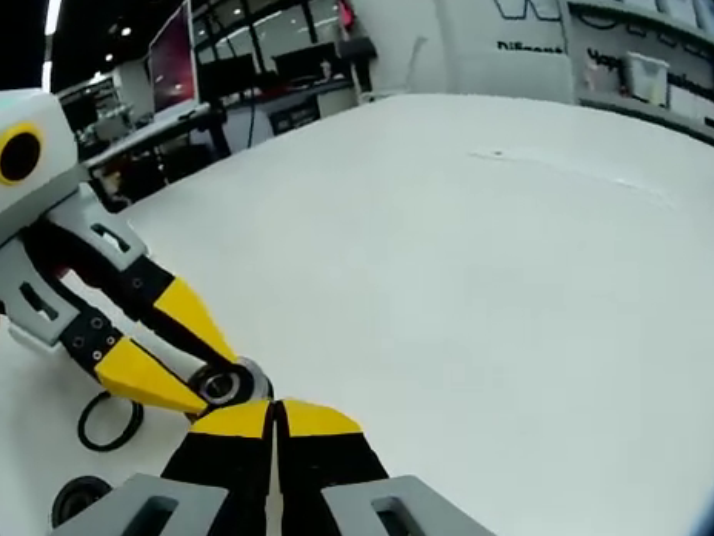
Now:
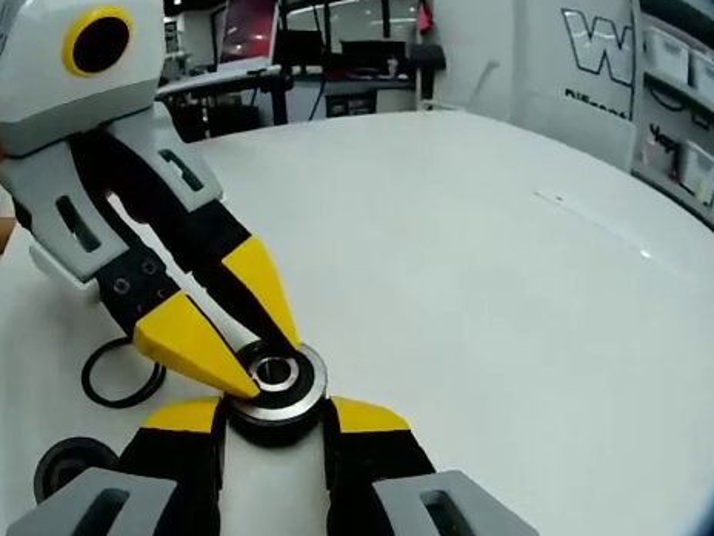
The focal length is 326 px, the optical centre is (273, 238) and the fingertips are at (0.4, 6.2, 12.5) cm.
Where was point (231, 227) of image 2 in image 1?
[157, 275]
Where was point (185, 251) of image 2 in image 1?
[128, 304]
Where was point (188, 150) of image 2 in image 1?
[115, 219]
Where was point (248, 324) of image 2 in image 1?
[193, 352]
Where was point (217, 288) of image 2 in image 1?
[161, 328]
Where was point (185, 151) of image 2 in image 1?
[112, 221]
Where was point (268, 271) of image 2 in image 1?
[194, 304]
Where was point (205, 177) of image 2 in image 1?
[131, 239]
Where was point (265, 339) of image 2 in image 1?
[209, 362]
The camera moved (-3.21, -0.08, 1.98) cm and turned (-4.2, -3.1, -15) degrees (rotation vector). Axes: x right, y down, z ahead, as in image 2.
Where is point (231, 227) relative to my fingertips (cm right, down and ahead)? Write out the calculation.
In image 1: (157, 275)
Lens distortion: too large to triangulate
Estimated depth ≈ 13.2 cm
Right of the camera = (x - centre x) · depth / focal length = (231 - 273) · 13.2 / 326 = -1.7 cm
Down from the camera = (y - centre y) · depth / focal length = (227 - 238) · 13.2 / 326 = -0.4 cm
From the fingertips = (right, down, depth) - fingertips = (-1.7, -0.4, 13.2) - (0.4, 6.2, 12.5) = (-2.1, -6.6, 0.7) cm
Between the fingers? no
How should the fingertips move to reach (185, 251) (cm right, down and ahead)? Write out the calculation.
In image 1: (128, 304)
Lens distortion: too large to triangulate
Estimated depth ≈ 13.2 cm
Right of the camera = (x - centre x) · depth / focal length = (185 - 273) · 13.2 / 326 = -3.6 cm
Down from the camera = (y - centre y) · depth / focal length = (251 - 238) · 13.2 / 326 = 0.5 cm
From the fingertips = (right, down, depth) - fingertips = (-3.6, 0.5, 13.2) - (0.4, 6.2, 12.5) = (-4.0, -5.7, 0.7) cm
Between the fingers? no
